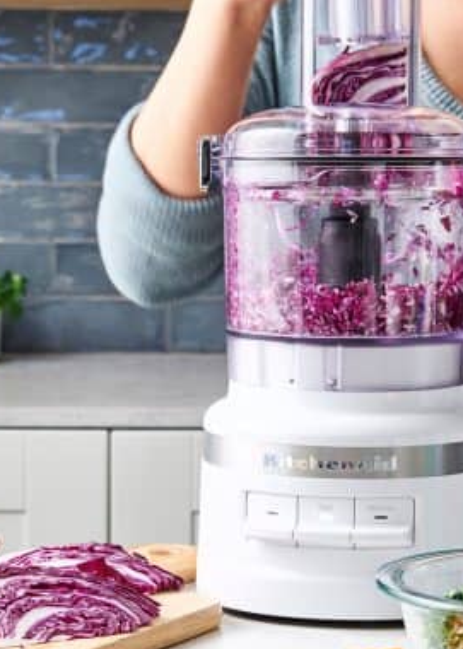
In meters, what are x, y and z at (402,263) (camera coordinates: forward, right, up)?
(1.44, 0.13, 0.05)

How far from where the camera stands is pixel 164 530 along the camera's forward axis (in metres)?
2.71

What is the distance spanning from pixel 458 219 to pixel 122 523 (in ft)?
4.40

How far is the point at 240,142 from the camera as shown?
4.90ft

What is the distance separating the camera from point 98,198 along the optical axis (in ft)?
11.1

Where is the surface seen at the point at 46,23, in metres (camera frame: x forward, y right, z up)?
(3.38, -0.33, 0.54)

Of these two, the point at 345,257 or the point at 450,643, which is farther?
the point at 345,257

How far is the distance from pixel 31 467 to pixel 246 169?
51.2 inches

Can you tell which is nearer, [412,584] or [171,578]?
[412,584]

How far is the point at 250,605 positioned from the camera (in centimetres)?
146

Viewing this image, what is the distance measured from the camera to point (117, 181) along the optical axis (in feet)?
5.84

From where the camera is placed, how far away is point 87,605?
1.36 metres

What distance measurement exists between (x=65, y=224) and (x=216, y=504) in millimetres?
1986

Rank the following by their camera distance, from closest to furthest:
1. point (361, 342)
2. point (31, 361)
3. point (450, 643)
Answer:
point (450, 643), point (361, 342), point (31, 361)

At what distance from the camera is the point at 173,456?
2716 millimetres

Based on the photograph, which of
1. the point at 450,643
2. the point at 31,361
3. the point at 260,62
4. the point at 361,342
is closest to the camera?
the point at 450,643

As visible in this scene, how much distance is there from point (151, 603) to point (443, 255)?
13.7 inches

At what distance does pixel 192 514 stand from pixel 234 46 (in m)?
1.14

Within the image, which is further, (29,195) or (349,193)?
(29,195)

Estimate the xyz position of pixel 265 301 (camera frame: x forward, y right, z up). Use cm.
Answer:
(147, 3, 2)

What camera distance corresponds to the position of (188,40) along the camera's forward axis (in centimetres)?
172

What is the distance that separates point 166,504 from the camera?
2713 millimetres

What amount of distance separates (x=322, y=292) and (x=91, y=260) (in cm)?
200
